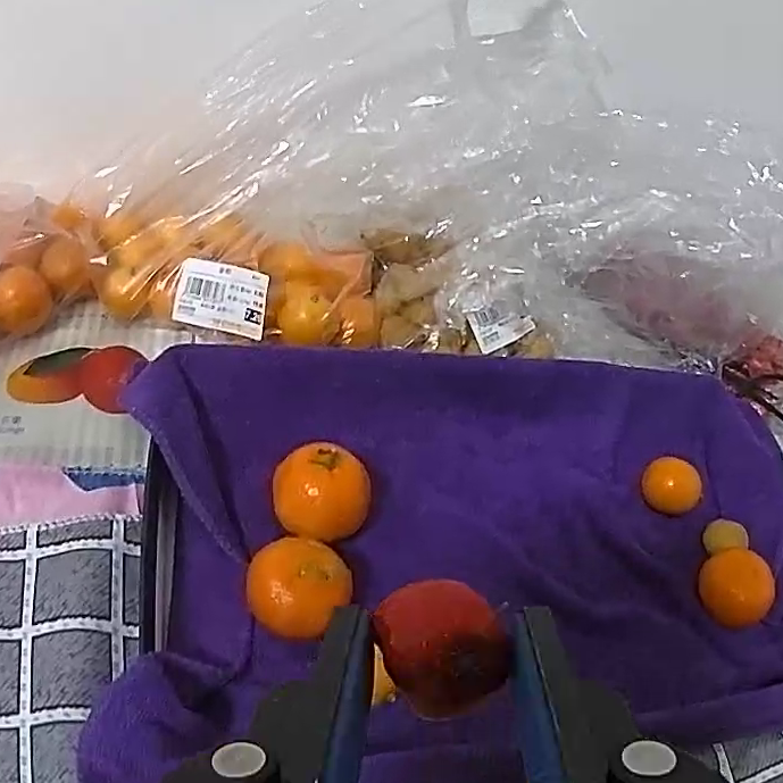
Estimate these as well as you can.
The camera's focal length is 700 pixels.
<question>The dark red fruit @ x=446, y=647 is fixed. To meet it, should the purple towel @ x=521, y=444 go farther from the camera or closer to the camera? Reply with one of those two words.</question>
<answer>Closer</answer>
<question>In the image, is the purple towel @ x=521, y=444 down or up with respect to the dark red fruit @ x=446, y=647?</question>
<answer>Up</answer>
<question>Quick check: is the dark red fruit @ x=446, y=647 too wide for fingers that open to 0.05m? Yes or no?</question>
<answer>No</answer>
